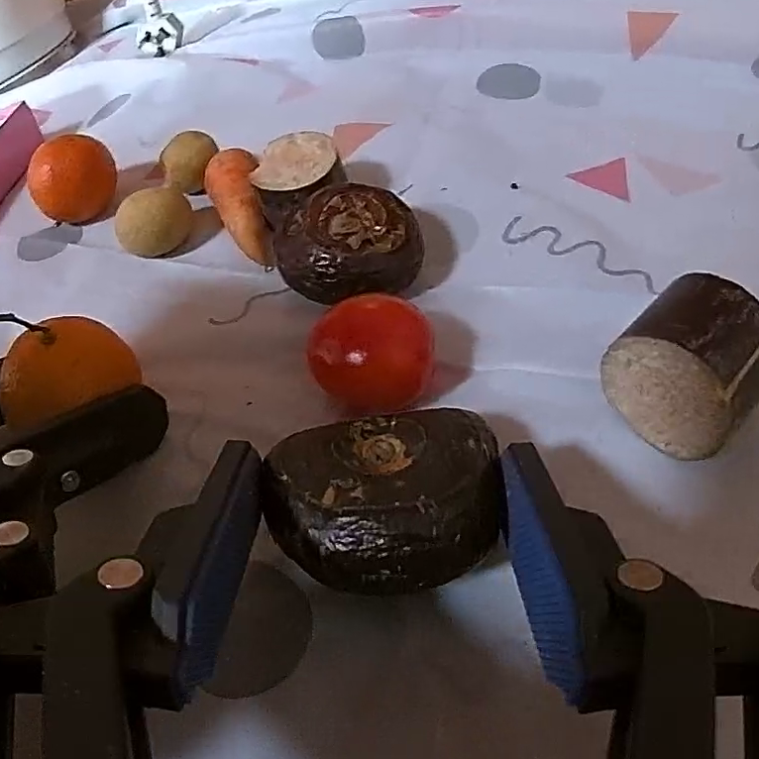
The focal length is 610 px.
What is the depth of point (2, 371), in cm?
13.4
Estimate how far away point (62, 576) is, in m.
0.120
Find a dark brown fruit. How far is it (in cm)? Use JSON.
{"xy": [372, 503], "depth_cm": 10.1}
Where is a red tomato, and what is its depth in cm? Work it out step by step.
Location: (372, 347)
Edge pixels: (307, 353), (432, 353)
Apparent span = 432 - 307 = 125 px
True span ≈ 2.9 cm
Depth = focal length · true span / apparent span = 610 · 2.9 / 125 = 14.2 cm
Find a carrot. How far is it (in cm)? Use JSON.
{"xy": [234, 199], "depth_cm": 20.8}
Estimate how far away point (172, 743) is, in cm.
9.0
